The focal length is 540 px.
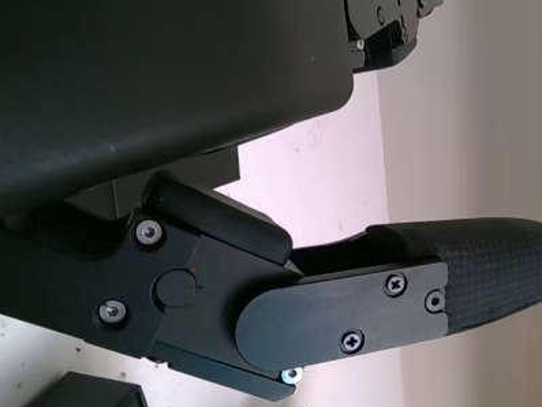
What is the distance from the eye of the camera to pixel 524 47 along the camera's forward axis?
0.340m

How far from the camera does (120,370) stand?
0.179 metres

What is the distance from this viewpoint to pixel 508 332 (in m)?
0.421

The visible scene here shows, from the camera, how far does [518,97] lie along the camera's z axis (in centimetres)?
35.3

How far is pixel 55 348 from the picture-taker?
158 millimetres

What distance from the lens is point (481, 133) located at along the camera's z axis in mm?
375

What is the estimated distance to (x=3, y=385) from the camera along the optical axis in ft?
0.475

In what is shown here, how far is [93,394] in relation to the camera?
0.483 ft

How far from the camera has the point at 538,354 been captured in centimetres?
41.2

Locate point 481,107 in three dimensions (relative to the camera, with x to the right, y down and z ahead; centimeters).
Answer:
(14.8, -6.8, 37.0)
